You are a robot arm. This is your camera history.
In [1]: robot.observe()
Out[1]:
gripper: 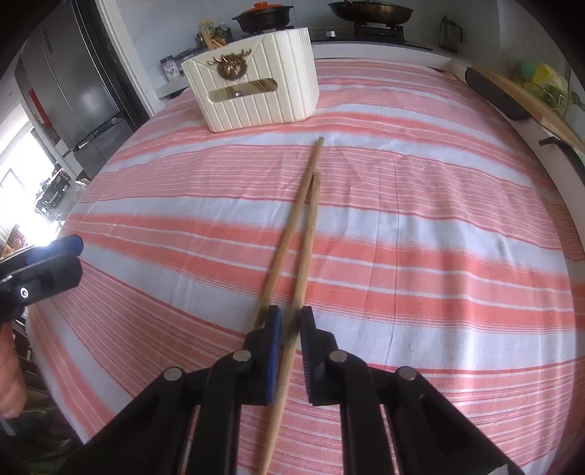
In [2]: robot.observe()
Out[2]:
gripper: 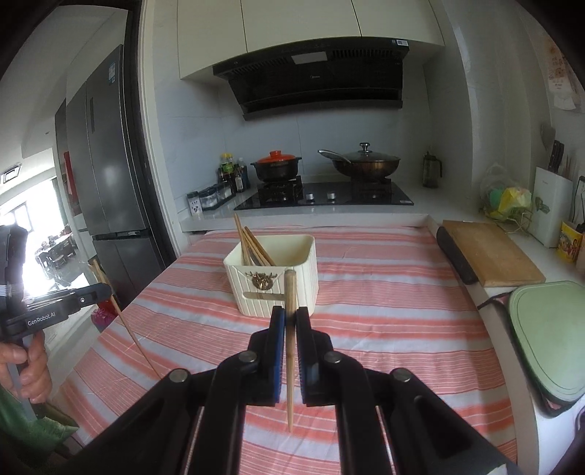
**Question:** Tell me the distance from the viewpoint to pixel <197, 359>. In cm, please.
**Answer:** 35.8 cm

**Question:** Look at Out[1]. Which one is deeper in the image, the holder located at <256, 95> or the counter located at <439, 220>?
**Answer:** The holder

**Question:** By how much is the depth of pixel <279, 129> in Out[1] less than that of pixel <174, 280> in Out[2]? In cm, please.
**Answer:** 35.9 cm

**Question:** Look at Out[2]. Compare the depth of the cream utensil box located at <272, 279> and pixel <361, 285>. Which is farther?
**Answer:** Pixel <361, 285>

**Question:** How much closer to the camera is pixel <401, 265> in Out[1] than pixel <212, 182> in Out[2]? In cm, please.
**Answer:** 107.3 cm

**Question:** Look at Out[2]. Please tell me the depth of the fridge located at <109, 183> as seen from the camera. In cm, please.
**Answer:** 88.8 cm

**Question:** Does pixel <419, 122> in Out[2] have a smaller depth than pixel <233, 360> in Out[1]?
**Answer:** No

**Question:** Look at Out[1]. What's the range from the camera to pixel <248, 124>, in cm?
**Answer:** 26.6 cm

